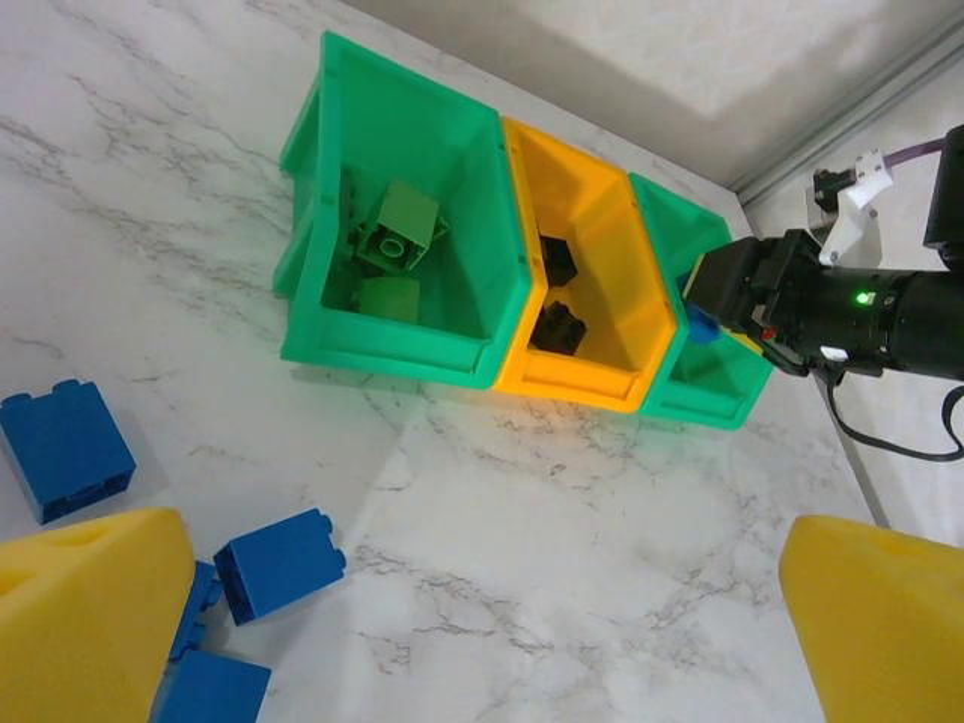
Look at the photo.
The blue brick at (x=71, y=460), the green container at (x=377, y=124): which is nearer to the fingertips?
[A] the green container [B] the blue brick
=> [B]
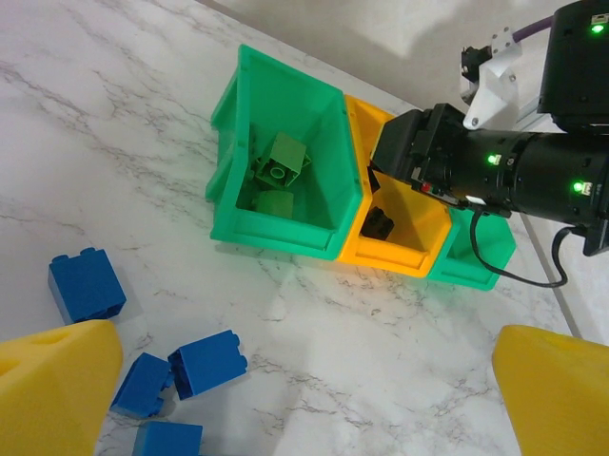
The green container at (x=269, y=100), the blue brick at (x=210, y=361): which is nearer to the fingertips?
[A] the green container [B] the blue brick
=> [B]
